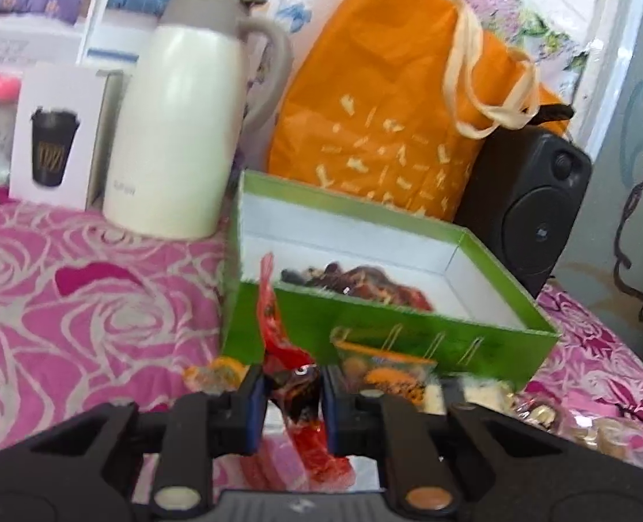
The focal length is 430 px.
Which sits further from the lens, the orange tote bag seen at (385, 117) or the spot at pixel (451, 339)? The orange tote bag seen at (385, 117).
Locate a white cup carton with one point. (56, 140)
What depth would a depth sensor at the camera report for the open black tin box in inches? I can't answer that: there isn't an open black tin box in the photo.
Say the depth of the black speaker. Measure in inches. 18.5 inches.
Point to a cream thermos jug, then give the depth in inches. (183, 129), 14.7 inches
